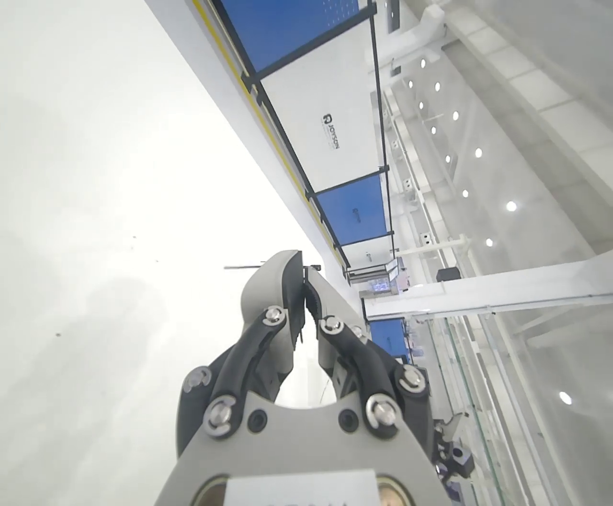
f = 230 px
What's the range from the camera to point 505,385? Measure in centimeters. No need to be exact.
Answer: 342
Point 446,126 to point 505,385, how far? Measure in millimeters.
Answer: 5009
